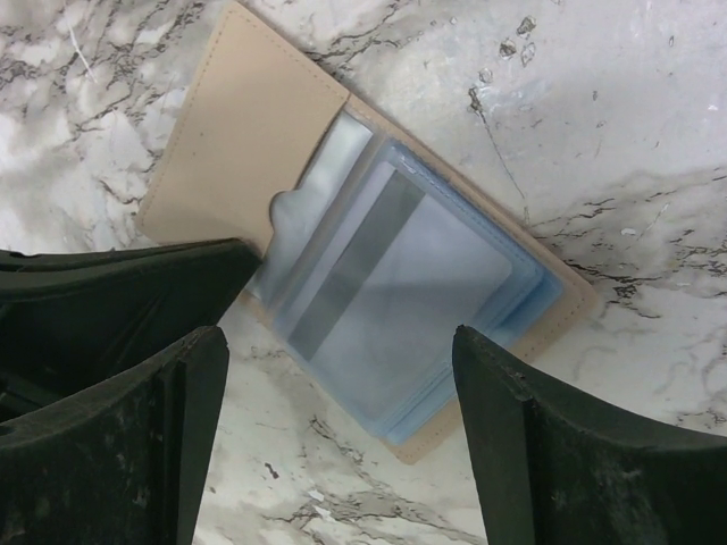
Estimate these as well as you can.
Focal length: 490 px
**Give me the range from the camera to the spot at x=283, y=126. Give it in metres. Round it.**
0.18 metres.

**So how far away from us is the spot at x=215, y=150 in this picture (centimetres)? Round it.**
20 centimetres.

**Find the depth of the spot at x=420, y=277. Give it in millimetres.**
175 millimetres.

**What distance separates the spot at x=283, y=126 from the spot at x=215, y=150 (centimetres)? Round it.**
3 centimetres.

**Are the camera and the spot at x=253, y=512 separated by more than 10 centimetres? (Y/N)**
Y.

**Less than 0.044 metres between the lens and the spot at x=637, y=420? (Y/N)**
N.

